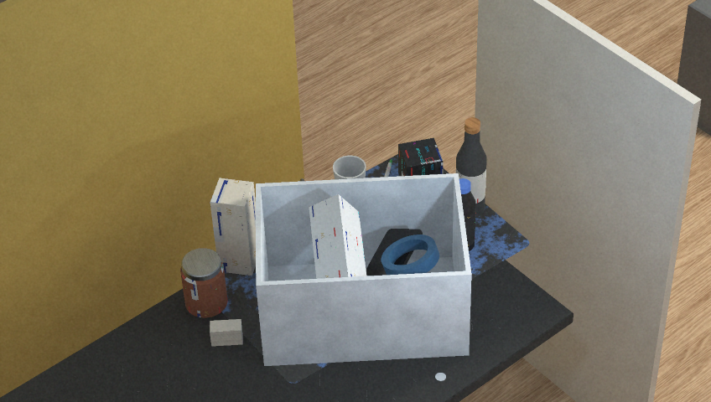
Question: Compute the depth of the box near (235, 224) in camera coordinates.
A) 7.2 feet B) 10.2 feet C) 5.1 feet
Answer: B)

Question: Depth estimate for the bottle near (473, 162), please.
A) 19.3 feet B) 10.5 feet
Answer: B)

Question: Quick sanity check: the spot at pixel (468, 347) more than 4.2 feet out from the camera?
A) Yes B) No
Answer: A)

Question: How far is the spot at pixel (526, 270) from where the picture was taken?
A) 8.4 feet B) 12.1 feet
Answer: B)

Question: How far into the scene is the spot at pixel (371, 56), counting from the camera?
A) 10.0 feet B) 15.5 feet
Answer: B)

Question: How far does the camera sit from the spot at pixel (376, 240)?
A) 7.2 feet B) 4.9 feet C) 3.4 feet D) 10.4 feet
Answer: D)

